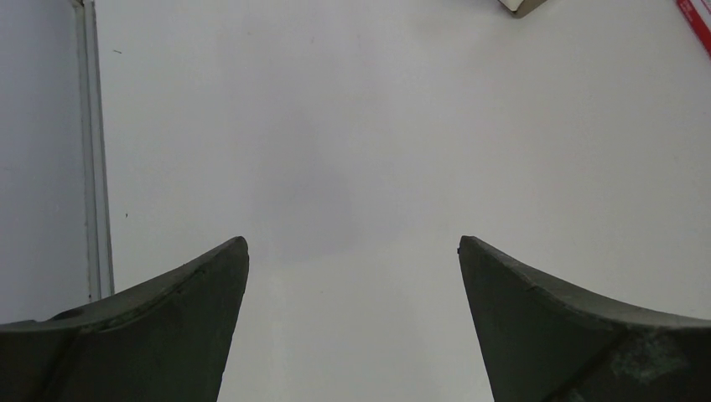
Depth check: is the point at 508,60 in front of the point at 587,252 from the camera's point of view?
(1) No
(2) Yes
1
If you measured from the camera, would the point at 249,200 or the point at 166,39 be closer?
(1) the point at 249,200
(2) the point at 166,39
1
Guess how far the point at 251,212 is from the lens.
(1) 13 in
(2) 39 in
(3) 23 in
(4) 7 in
1
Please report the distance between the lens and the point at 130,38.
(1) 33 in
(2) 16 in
2
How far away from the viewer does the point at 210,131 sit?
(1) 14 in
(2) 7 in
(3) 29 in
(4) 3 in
1
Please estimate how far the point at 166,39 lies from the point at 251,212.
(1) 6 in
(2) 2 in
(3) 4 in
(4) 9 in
4
